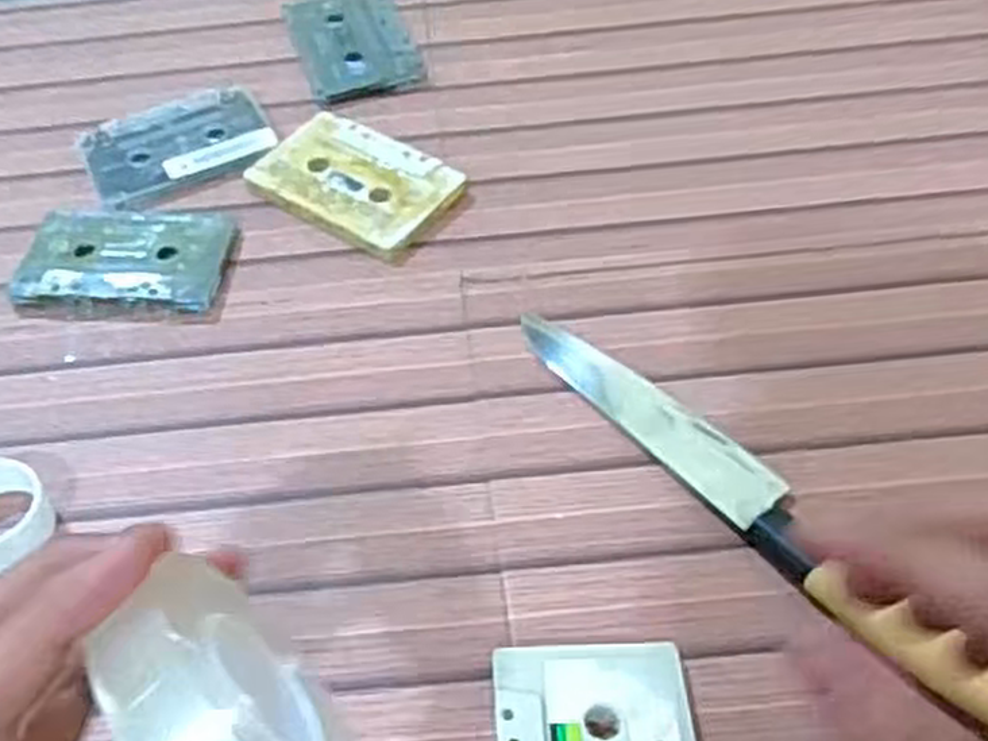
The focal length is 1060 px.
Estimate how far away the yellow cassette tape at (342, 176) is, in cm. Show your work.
Opposite edges: (281, 140), (433, 224)
Actual size: about 8.8 cm
Apparent size = sqrt((433 - 281)^2 + (224 - 140)^2) = 174 px
Depth = focal length * actual size / apparent size = 1060 * 8.8 / 174 = 53.6 cm
